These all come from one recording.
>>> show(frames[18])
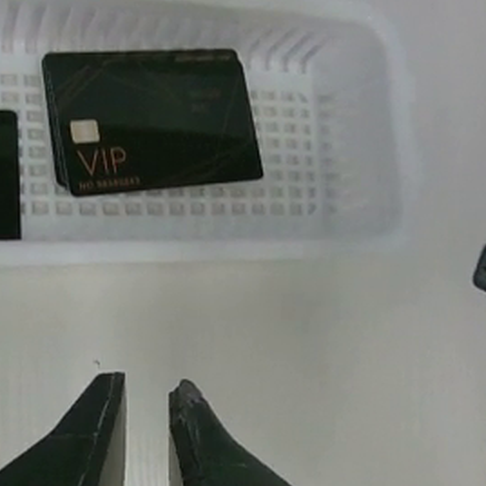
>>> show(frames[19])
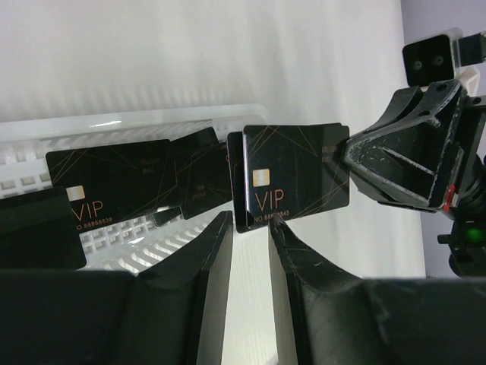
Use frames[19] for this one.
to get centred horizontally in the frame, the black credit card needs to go right.
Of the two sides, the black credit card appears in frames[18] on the left.
